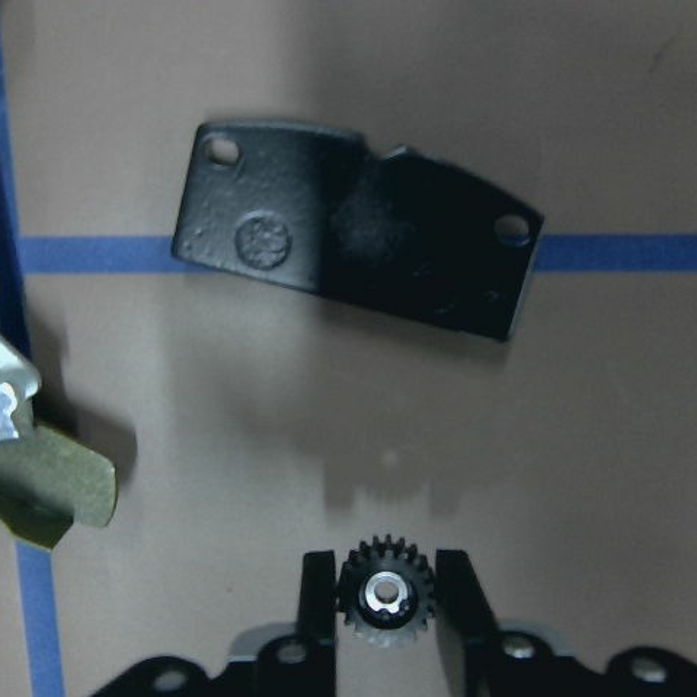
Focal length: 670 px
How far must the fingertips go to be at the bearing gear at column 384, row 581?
15 mm
